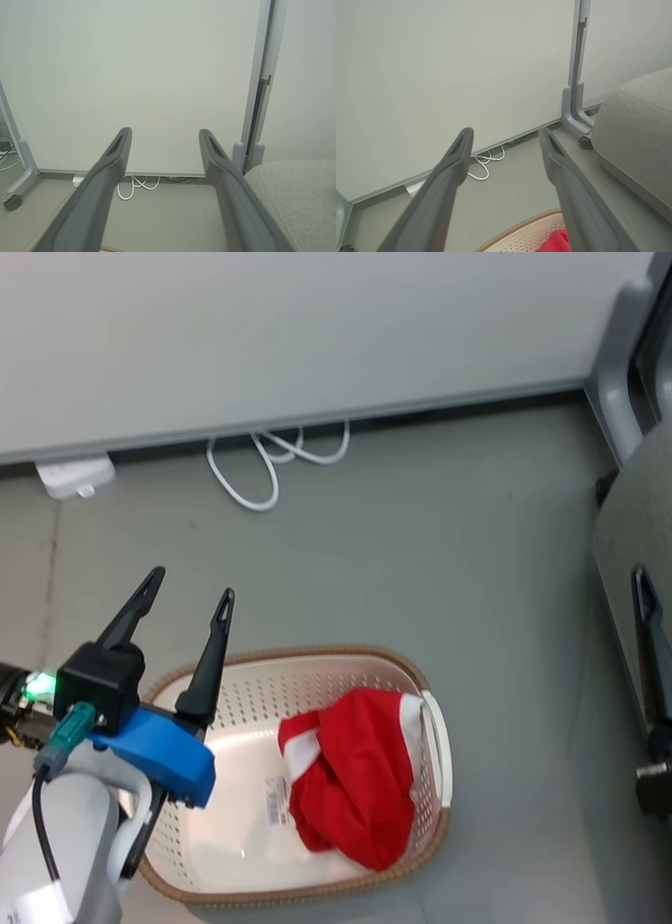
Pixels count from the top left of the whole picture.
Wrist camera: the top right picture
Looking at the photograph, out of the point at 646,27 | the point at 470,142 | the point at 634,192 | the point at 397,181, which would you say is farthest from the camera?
the point at 646,27

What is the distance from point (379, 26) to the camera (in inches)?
16.13

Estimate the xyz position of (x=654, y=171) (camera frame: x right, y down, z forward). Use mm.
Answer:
(381, 117, 410)

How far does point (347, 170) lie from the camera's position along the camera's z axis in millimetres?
550

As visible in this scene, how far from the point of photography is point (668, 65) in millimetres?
1037

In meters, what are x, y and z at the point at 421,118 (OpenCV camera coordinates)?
(-0.266, -0.026, 0.566)

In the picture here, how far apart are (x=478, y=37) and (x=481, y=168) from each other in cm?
51.6

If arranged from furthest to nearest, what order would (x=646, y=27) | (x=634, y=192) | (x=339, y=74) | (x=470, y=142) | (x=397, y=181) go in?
(x=646, y=27), (x=397, y=181), (x=634, y=192), (x=339, y=74), (x=470, y=142)

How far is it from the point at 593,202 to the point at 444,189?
0.185 feet

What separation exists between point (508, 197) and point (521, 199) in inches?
1.96

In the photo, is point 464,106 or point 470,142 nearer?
point 470,142

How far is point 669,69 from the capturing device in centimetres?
50.2

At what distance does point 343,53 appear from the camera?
407 mm

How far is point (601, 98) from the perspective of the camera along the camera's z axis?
91.5 cm

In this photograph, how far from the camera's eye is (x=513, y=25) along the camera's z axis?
537 millimetres

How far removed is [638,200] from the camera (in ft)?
1.782

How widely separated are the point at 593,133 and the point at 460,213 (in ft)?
1.781

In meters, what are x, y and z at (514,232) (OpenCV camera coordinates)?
(0.025, 0.240, 0.389)

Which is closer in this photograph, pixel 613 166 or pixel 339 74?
pixel 339 74

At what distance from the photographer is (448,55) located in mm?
505

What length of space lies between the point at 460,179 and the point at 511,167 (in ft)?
2.200

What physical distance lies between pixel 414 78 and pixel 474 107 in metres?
0.213

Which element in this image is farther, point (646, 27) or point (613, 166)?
point (646, 27)
